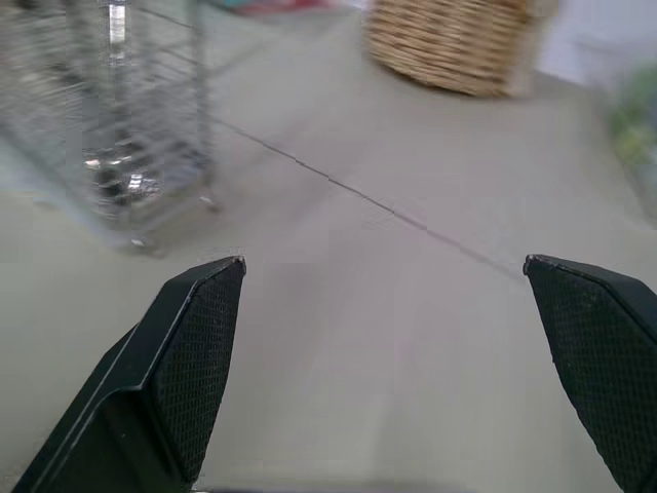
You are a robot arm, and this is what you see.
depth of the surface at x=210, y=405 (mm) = 77
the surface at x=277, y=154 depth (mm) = 323
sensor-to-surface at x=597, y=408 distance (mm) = 74
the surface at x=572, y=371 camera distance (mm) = 82
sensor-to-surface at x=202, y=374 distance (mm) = 73
